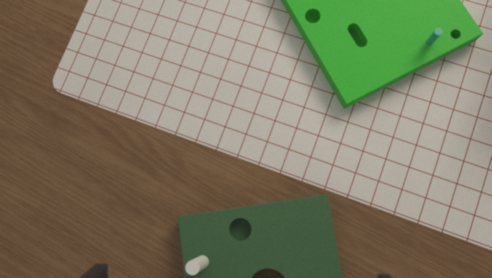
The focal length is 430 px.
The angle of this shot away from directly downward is 11 degrees.
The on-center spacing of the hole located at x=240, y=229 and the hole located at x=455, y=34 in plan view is 8.4 in.
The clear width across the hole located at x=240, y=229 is 0.6 in.
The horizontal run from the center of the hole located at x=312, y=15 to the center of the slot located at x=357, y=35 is 1.5 in.
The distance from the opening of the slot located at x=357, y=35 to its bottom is 0.4 in.
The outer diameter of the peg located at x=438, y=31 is 0.2 in.
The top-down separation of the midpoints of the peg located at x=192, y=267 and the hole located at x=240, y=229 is 1.4 in.
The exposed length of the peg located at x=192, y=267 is 1.3 in.
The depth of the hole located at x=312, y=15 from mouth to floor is 0.3 in.
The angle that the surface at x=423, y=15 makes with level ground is 0 degrees.
